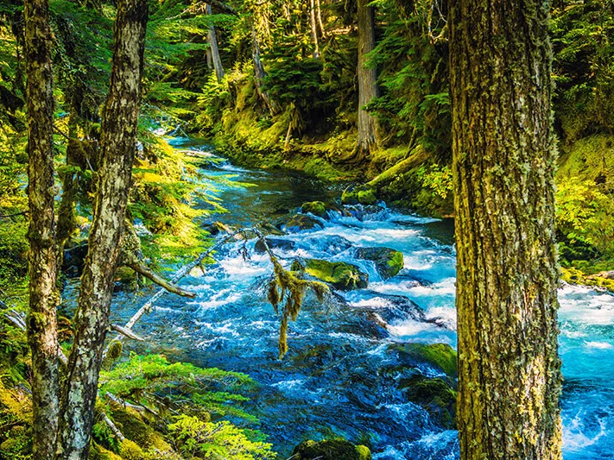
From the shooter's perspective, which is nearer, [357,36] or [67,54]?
[67,54]

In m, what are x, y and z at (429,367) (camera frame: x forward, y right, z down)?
(7.03, 1.78, 1.99)

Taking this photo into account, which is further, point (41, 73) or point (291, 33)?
point (291, 33)

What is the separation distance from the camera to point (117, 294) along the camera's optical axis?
9383 mm

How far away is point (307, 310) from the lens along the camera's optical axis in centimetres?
929

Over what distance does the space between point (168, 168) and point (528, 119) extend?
5066 mm

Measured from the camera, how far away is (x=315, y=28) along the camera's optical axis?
21168 mm

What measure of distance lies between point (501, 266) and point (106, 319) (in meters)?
2.21

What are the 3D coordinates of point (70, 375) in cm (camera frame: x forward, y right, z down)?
(266, -128, 79)

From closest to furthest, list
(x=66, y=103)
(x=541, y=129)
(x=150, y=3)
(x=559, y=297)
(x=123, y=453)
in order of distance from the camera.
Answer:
(x=541, y=129) → (x=123, y=453) → (x=150, y=3) → (x=66, y=103) → (x=559, y=297)

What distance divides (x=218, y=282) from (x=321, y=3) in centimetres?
1827

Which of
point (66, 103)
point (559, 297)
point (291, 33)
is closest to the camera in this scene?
point (66, 103)

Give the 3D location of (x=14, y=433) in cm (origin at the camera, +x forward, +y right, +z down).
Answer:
(333, -198, 138)

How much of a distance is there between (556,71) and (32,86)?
11.1m

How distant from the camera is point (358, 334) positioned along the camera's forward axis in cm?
820

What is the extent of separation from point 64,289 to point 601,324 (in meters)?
9.51

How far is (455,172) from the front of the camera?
2.82m

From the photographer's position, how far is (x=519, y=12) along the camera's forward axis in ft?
8.23

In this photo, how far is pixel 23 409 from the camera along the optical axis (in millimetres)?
3547

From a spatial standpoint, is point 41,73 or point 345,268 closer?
point 41,73

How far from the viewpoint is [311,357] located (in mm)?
7547

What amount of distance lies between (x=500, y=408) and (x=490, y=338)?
398mm

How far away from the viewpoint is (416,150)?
631 inches
